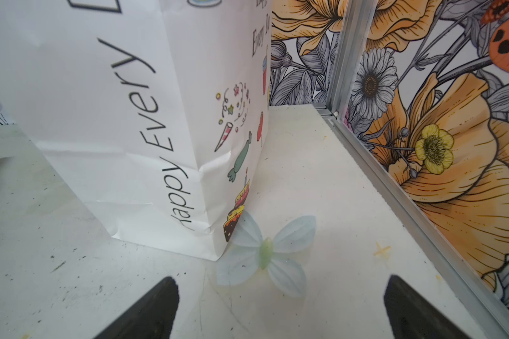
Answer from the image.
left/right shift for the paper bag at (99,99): 9.1 centimetres left
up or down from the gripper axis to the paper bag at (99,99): up
